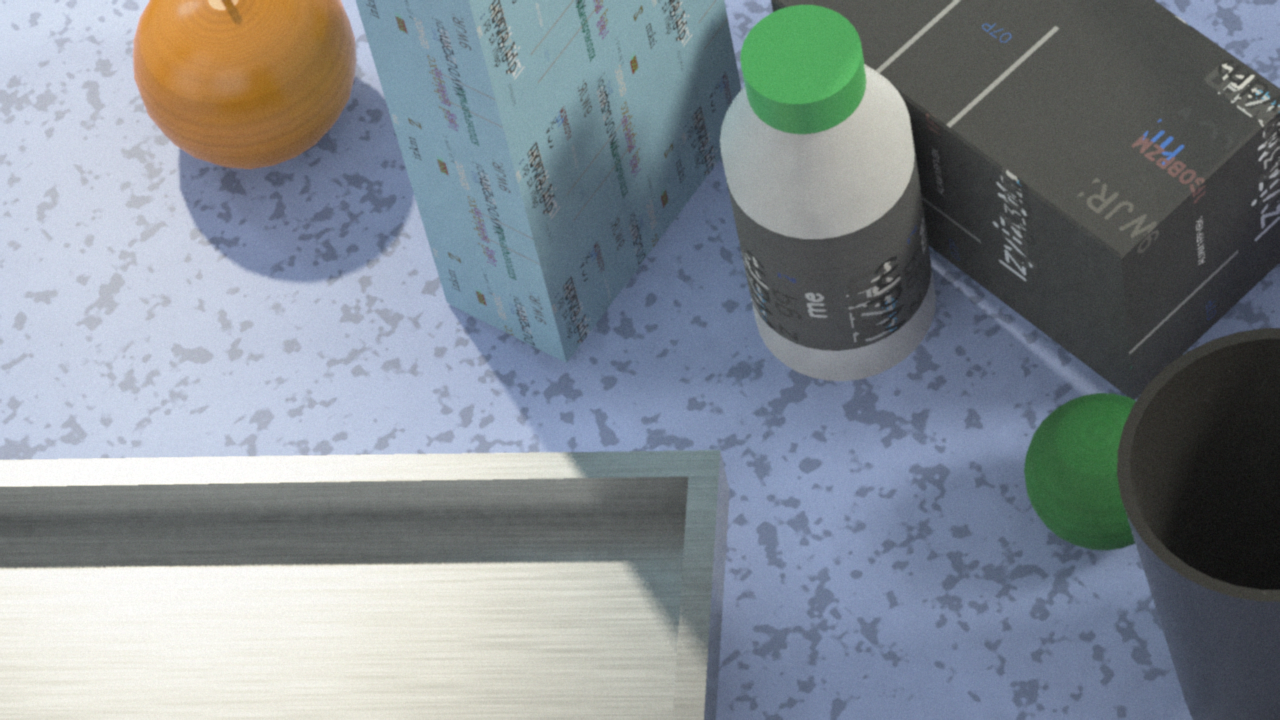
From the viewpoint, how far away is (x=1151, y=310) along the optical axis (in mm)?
1254

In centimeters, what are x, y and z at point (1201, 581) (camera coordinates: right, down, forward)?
(12.9, 5.1, 112.9)

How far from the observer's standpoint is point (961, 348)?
1.295 meters

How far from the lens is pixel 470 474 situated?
1.270 metres

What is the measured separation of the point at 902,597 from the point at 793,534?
0.035 meters

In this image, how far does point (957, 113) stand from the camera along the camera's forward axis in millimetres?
1251

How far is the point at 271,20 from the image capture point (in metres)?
1.316

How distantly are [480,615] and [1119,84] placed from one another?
21.3 cm

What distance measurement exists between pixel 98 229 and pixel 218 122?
2.22 inches

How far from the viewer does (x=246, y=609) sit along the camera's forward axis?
1278mm

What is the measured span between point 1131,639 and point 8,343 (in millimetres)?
319

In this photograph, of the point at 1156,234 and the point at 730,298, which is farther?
the point at 730,298

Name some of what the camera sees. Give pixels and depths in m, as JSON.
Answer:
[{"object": "ball", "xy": [1080, 472], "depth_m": 1.228}]

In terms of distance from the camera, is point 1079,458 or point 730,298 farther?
point 730,298

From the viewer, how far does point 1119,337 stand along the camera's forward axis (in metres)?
1.257

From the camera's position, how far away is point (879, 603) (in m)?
1.257

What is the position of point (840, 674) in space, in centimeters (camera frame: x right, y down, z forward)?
(5.1, 8.0, 124.8)
